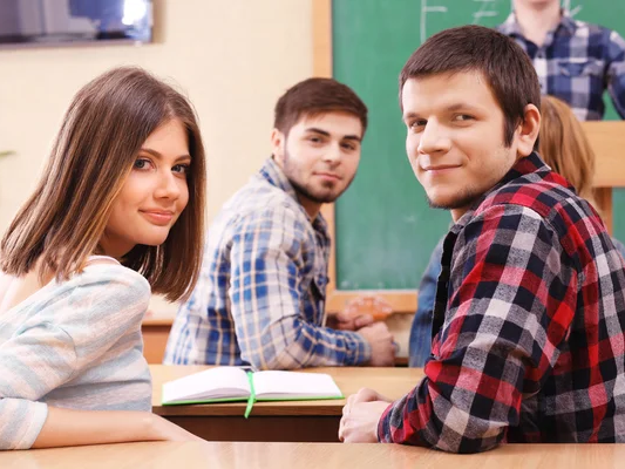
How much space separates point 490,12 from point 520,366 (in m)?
2.51

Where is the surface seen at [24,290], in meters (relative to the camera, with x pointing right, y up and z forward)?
(-0.42, -0.08, 1.23)

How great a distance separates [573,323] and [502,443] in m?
0.19

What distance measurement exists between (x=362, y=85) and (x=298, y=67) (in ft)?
0.88

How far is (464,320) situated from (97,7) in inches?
111

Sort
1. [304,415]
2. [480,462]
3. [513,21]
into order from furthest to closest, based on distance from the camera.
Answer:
[513,21] → [304,415] → [480,462]

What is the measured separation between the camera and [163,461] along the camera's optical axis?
1.06 metres

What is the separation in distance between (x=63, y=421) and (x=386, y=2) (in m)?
2.57

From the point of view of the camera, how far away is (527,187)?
1.15 meters

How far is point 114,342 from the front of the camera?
3.92ft

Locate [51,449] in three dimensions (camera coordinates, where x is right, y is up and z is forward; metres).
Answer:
(-0.34, -0.28, 1.12)

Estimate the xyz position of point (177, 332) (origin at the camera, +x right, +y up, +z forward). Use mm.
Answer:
(-400, -291, 2542)

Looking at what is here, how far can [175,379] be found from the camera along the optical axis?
2072mm

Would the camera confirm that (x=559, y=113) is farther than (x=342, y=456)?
Yes

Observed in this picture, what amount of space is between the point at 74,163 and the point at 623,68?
253cm

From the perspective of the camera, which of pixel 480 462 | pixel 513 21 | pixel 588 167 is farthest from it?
pixel 513 21

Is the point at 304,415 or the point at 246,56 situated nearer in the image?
the point at 304,415

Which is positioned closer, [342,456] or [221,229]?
[342,456]

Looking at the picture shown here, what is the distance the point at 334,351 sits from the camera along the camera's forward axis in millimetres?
2337

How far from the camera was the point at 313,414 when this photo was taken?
1.78m

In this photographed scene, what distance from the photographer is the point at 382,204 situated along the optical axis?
3.35 meters

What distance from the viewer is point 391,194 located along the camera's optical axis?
3.35 metres

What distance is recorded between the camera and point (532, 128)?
1.29m
